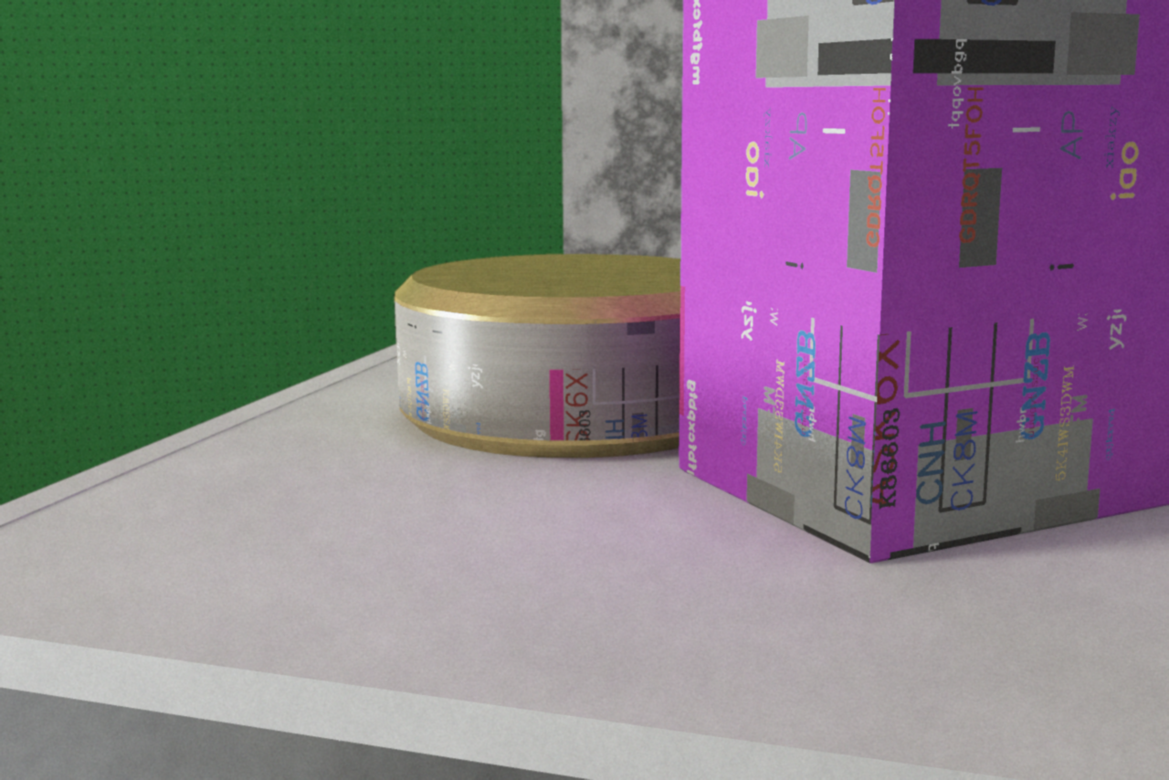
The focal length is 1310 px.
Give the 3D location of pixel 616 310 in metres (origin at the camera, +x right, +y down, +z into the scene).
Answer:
(0.007, -0.016, 0.273)

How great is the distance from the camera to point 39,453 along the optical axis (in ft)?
9.15

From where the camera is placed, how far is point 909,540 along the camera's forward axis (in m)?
0.22

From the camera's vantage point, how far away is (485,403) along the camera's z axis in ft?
0.92

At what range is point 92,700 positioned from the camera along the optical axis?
188 mm

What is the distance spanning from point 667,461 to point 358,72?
2.64m

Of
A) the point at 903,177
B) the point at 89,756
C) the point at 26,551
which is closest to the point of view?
the point at 903,177

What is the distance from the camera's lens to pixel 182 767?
0.30 metres

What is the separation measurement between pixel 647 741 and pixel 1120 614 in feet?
0.26

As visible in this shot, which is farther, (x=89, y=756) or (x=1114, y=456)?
(x=89, y=756)

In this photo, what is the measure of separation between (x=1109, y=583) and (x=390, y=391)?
19.6 cm

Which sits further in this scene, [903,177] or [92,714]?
[92,714]

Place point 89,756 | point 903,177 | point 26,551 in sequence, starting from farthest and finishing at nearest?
1. point 89,756
2. point 26,551
3. point 903,177

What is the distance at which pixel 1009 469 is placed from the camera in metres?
0.23

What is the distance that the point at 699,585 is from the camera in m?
0.21

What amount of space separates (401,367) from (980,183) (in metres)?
0.14

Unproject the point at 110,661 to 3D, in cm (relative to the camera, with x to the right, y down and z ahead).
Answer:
(-6.7, 3.9, 18.6)

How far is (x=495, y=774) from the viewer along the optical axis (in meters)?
0.49

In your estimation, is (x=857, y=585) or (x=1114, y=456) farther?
(x=1114, y=456)

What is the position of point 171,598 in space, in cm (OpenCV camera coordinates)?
(-6.5, 3.3, 20.5)

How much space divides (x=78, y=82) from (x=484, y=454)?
2.65 meters

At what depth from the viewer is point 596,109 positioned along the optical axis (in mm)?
2363

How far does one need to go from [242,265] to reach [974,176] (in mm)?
2724
